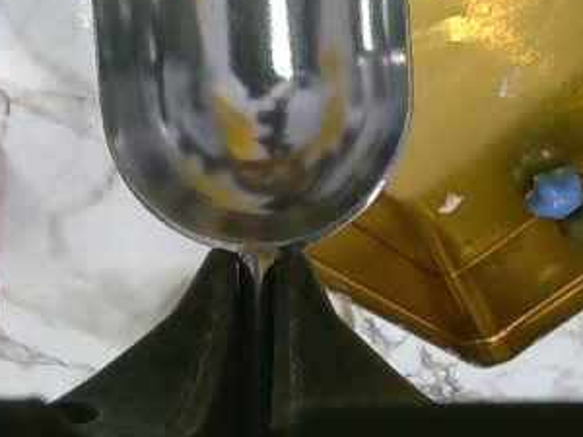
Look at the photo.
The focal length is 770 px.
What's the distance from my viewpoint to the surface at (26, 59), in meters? 0.229 m
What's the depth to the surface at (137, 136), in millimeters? 123 mm
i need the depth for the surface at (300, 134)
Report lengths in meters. 0.122 m
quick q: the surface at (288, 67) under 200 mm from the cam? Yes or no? yes
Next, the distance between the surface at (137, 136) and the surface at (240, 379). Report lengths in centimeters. 5.0 cm
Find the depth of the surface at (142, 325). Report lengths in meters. 0.329 m
